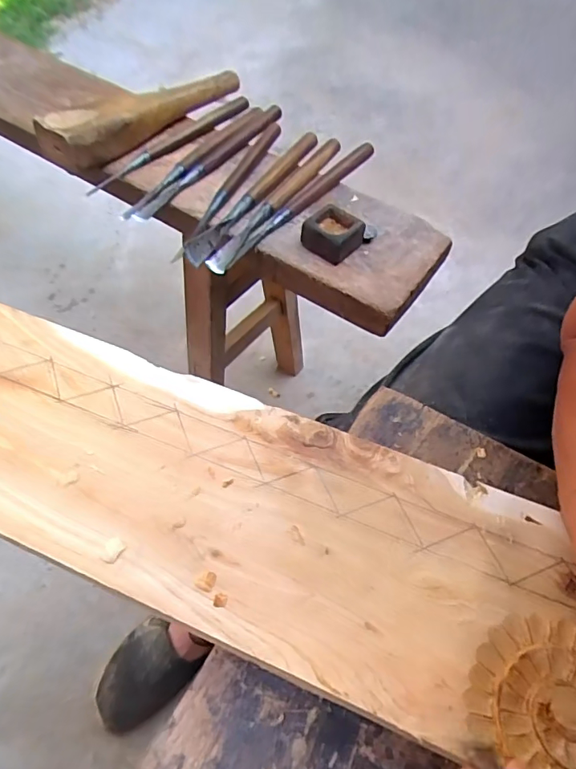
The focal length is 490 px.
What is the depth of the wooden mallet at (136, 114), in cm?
59.6
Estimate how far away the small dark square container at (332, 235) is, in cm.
48.2
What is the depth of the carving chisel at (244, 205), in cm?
53.1
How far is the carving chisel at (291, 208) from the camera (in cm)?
51.8
